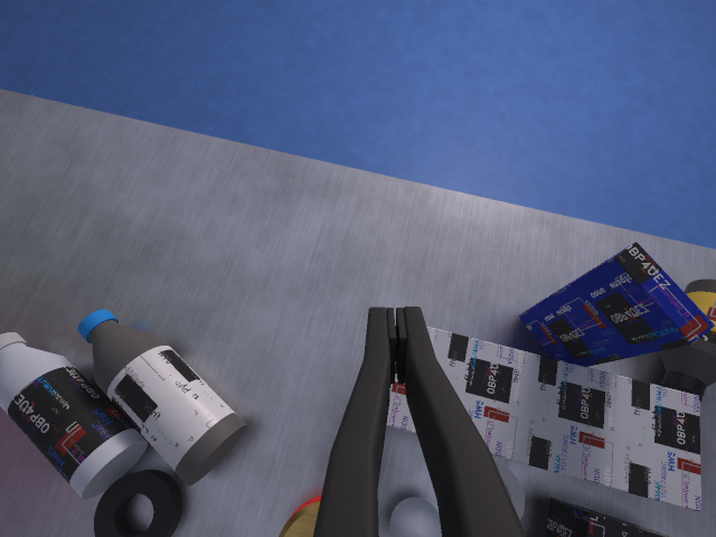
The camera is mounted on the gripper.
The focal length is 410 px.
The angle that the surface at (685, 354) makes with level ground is 56°.
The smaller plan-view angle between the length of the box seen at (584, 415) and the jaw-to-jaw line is 15°.
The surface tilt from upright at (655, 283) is 90°.
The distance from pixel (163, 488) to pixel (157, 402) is 80 mm.
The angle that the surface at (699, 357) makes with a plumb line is 53°.
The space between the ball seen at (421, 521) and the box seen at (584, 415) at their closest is 48 mm.
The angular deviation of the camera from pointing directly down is 20°.
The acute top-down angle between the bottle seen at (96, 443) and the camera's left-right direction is 39°.
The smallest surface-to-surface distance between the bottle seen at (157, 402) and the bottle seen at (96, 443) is 5 mm.
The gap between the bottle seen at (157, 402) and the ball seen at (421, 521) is 142 mm.
